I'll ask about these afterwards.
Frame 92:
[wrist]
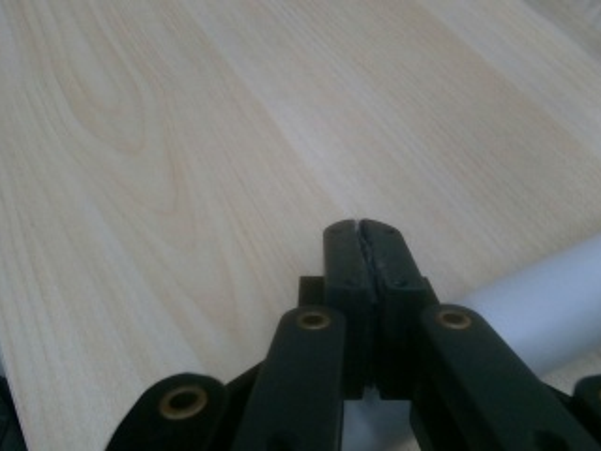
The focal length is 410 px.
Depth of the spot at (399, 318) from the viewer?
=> 7.6 cm.
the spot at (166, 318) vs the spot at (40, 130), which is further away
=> The spot at (40, 130).
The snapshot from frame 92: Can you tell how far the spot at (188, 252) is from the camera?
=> 13.3 cm.
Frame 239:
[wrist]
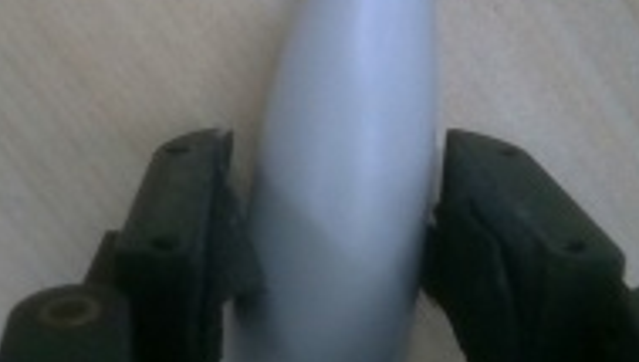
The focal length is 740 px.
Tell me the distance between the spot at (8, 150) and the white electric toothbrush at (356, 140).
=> 5.7 cm.
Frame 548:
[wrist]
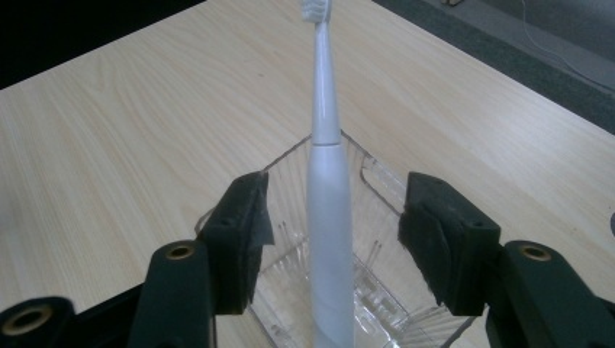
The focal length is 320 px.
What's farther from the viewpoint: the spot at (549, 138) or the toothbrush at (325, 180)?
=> The spot at (549, 138).
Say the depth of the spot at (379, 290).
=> 23.2 cm.
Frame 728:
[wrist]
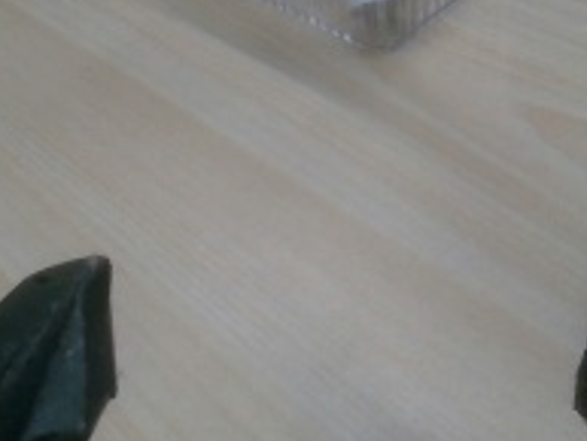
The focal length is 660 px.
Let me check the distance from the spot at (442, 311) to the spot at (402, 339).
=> 1.3 cm.
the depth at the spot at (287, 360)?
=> 16.7 cm.
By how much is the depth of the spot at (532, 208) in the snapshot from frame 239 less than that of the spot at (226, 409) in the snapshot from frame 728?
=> 8.1 cm.
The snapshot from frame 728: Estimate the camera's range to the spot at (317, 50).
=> 24.0 cm.
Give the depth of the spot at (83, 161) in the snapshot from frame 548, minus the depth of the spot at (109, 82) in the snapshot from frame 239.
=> 19.8 cm.
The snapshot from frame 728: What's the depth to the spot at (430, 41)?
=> 23.3 cm.
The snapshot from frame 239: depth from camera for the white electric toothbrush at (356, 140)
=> 8.6 cm.
